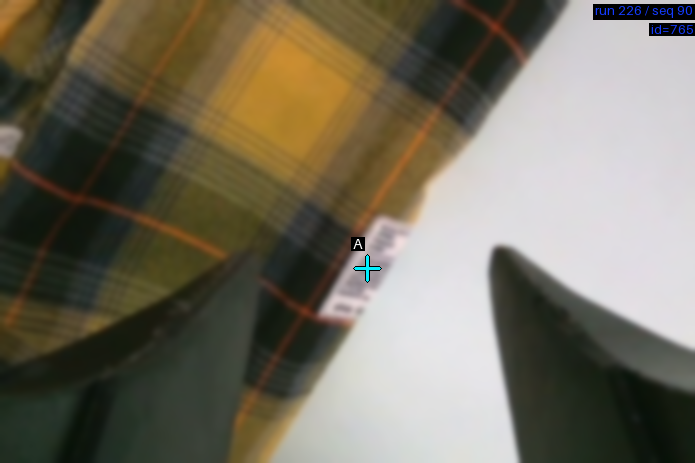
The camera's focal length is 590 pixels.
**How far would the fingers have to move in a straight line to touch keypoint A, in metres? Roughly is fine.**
0.10 m

